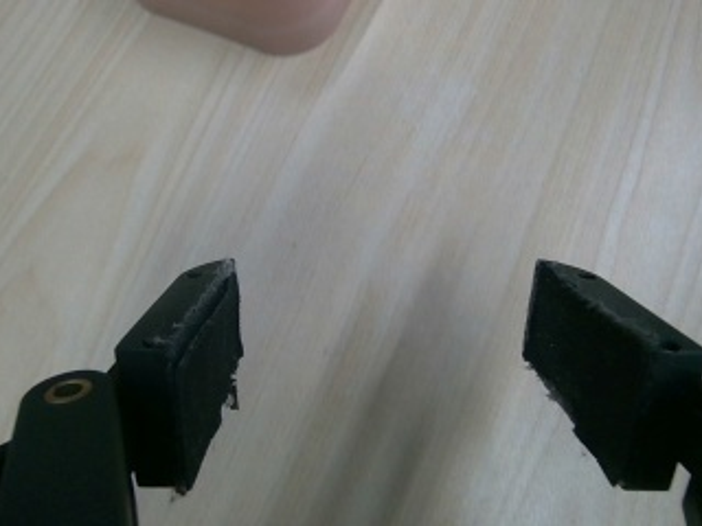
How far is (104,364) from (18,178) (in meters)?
0.076

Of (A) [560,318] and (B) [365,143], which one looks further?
(B) [365,143]

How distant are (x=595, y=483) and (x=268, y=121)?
0.152 m

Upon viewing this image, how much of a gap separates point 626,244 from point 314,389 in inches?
4.21

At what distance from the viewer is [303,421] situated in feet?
0.470

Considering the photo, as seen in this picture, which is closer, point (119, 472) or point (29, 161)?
point (119, 472)

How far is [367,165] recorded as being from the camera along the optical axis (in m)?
0.161

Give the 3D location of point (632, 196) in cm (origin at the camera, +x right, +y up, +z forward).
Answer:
(9.0, 2.1, 15.3)

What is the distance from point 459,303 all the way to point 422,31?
9.9cm

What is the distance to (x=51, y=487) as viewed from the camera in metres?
0.050

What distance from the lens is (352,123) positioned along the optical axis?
16.4 cm

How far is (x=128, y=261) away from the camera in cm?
15.8

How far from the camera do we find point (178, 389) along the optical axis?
0.068 m

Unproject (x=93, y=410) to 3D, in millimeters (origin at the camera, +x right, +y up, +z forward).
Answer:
(-34, -19, 62)

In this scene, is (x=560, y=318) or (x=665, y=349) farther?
(x=560, y=318)

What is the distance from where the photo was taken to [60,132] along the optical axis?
0.170 metres

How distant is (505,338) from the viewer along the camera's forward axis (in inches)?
5.72
